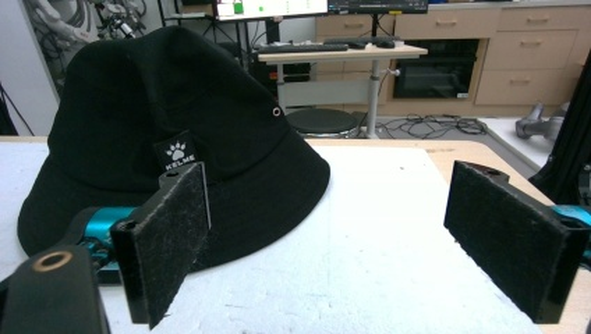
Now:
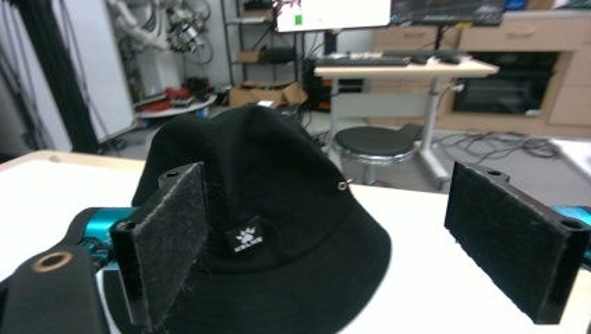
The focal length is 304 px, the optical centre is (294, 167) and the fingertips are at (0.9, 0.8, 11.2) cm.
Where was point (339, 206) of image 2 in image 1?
[274, 131]
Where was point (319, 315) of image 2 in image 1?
[260, 225]
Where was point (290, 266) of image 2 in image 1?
[227, 184]
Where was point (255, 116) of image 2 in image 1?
[179, 35]
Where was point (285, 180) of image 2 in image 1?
[217, 105]
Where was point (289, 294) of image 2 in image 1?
[227, 208]
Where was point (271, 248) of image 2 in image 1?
[205, 166]
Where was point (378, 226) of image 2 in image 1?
[315, 152]
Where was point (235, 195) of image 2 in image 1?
[161, 106]
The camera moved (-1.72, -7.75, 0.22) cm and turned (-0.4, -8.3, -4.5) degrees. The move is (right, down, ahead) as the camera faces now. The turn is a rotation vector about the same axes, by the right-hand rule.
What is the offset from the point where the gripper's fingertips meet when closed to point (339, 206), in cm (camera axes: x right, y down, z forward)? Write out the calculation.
Same point in image 1: (274, 131)
Lens distortion: small
Without the rotation = (274, 131) rotated by (0.4, 8.3, 4.5) degrees = (321, 129)
Shift in y = 129 − 206 = -77 px
Pixels from centre = 129 − 167 = -38 px
Depth = (focal length × move down − pixels from centre × move ahead) ÷ shift = (304 × (-7.75) − (-38) × 0.22) ÷ (-77) = (-2356 − (-8.36)) ÷ (-77) = -2347.64 ÷ (-77) = 30.5 cm
Right of the camera = (x − centre x) × depth ÷ focal length = (339 − 294) × 30.5 ÷ 304 = 4.5 cm
Down from the camera = (y − centre y) × depth ÷ focal length = (206 − 167) × 30.5 ÷ 304 = 3.9 cm
From the fingertips = (right, down, depth) − fingertips = (4.5, 3.9, 30.5) − (0.9, 0.8, 11.2) = (3.6, 3.1, 19.3) cm
Between the fingers? no
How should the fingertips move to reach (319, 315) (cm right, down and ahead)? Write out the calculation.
Same point in image 1: (260, 225)
Lens distortion: small
Without the rotation = (260, 225) rotated by (0.4, 8.3, 4.5) degrees = (300, 221)
Shift in y = 221 − 315 = -94 px
Pixels from centre = 221 − 167 = 54 px
Depth = (focal length × move down − pixels from centre × move ahead) ÷ shift = (304 × (-7.75) − 54 × 0.22) ÷ (-94) = (-2356 − 11.88) ÷ (-94) = -2367.88 ÷ (-94) = 25.2 cm
Right of the camera = (x − centre x) × depth ÷ focal length = (319 − 294) × 25.2 ÷ 304 = 2.1 cm
Down from the camera = (y − centre y) × depth ÷ focal length = (315 − 167) × 25.2 ÷ 304 = 12.3 cm
From the fingertips = (right, down, depth) − fingertips = (2.1, 12.3, 25.2) − (0.9, 0.8, 11.2) = (1.2, 11.5, 14.0) cm
Between the fingers? no
